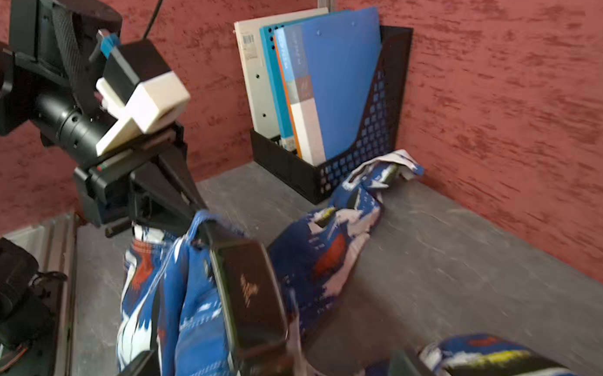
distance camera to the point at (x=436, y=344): 383 millimeters.
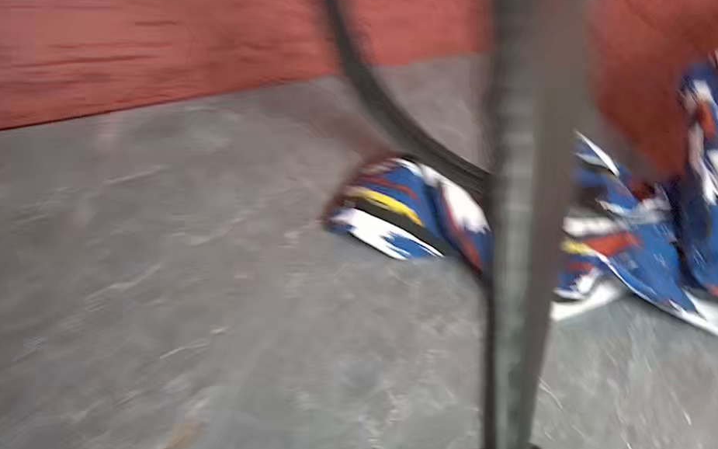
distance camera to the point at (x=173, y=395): 377 millimeters.
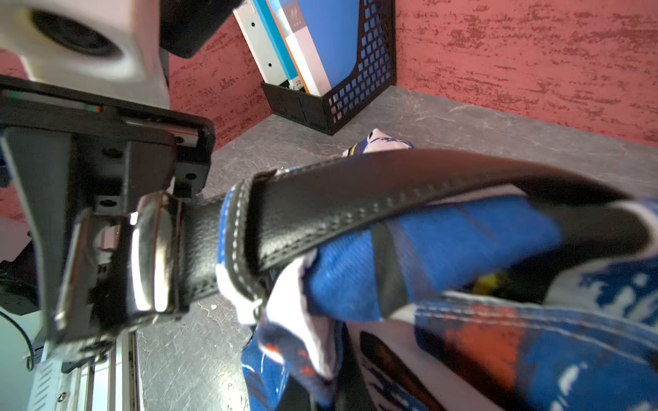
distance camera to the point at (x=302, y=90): 549 millimeters.
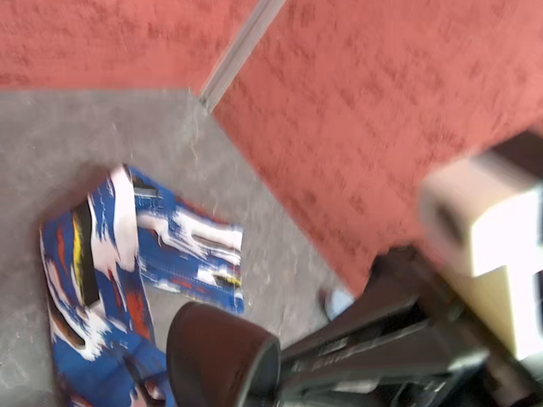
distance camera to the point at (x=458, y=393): 191 millimeters.
